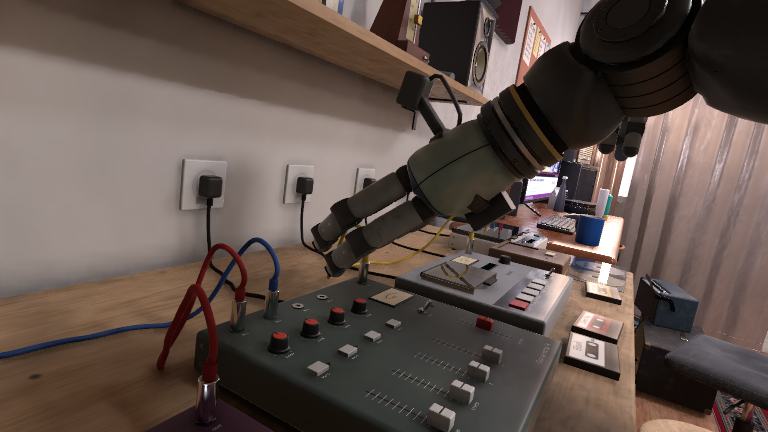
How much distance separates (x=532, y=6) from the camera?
2.222 metres

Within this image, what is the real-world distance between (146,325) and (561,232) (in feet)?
4.910

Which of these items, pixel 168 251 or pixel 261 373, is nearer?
pixel 261 373

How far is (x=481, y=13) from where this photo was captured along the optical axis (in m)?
1.155

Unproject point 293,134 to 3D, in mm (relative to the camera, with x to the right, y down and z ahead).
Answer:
(-188, -169, 896)

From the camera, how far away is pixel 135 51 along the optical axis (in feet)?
1.948

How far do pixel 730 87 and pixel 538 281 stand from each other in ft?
1.800

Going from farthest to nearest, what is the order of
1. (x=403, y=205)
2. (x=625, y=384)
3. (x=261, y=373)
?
1. (x=625, y=384)
2. (x=261, y=373)
3. (x=403, y=205)

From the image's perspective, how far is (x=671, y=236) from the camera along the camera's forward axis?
3110 millimetres

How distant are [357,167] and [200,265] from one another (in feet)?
1.697

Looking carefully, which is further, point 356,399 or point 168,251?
point 168,251

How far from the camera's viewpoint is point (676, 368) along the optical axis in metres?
1.444

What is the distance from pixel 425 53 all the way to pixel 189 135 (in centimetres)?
53.3

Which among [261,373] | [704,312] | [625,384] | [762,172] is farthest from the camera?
[704,312]

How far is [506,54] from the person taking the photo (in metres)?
2.013

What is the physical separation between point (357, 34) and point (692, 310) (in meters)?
2.470

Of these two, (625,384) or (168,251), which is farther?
(168,251)

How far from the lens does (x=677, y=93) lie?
24.2 centimetres

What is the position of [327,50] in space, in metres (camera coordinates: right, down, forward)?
(-0.108, -0.316, 0.824)

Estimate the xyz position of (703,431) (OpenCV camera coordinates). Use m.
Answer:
(0.780, 0.526, 1.055)

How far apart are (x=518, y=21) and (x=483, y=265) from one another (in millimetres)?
1535

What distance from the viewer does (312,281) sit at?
0.720 meters

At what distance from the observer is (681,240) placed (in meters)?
3.098
